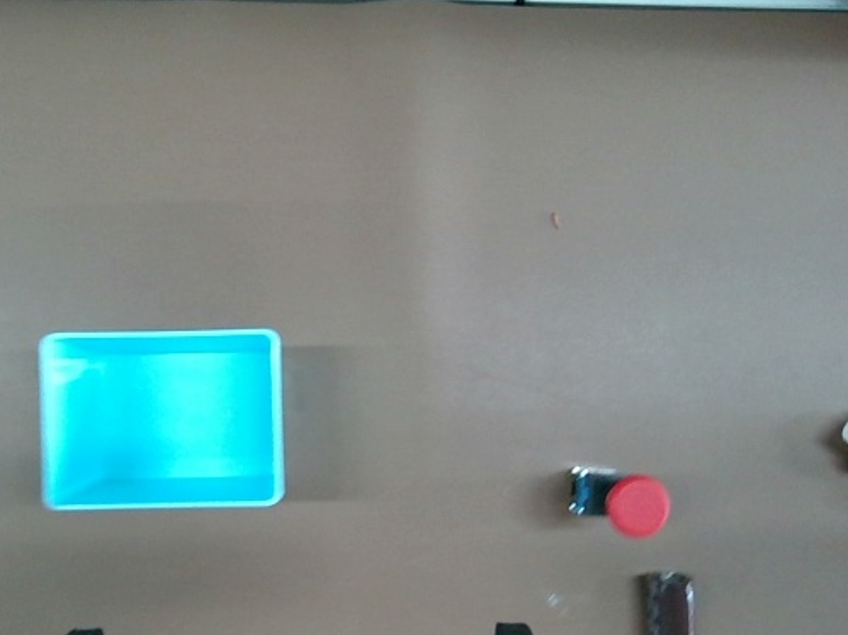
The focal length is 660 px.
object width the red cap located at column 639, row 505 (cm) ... 4.0
